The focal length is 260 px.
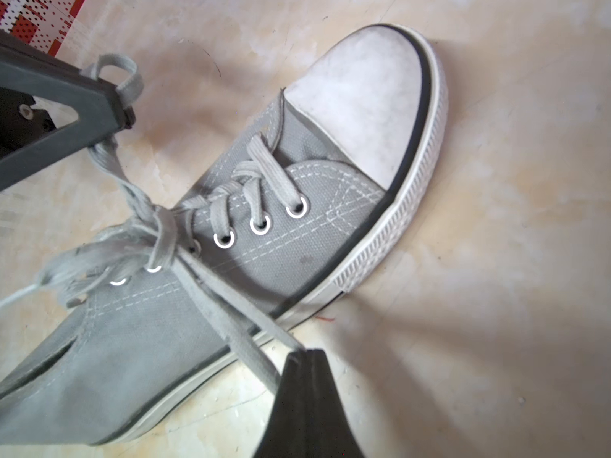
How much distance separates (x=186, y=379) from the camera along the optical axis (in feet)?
0.405

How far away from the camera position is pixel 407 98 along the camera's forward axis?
0.316 ft

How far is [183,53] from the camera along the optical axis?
9.34 inches

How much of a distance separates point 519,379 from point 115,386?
16.9 cm

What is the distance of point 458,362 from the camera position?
0.102m

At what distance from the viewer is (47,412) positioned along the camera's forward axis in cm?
11.4

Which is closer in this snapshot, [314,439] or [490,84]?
[314,439]

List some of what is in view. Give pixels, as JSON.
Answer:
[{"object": "laces", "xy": [157, 222]}]

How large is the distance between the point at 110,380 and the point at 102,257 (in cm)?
6.1

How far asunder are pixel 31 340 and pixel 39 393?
18.0cm

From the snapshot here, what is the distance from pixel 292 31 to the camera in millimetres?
181

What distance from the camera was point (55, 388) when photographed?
112 millimetres

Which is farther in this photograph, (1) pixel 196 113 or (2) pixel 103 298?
(1) pixel 196 113

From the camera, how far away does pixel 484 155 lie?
0.113m

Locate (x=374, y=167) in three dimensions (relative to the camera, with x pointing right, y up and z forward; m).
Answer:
(0.026, 0.022, 0.097)

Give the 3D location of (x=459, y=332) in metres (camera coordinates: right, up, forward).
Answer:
(0.062, -0.038, 0.103)

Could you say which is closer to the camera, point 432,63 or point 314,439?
point 314,439

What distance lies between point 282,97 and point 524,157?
0.345 feet
